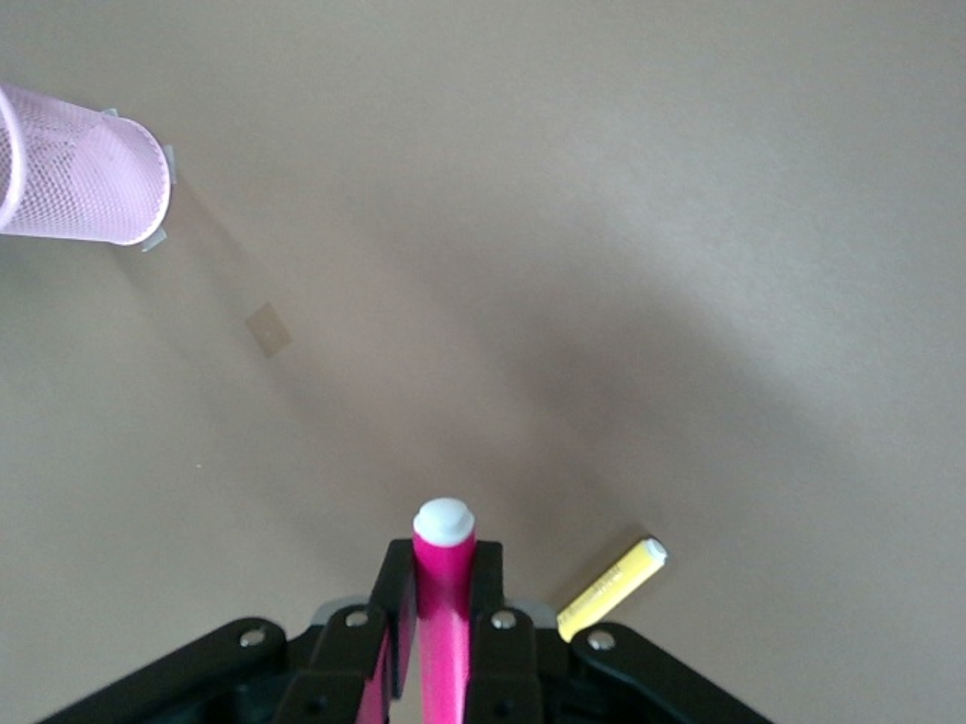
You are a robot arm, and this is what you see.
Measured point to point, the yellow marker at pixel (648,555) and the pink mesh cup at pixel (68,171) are 14.6 inches apart.
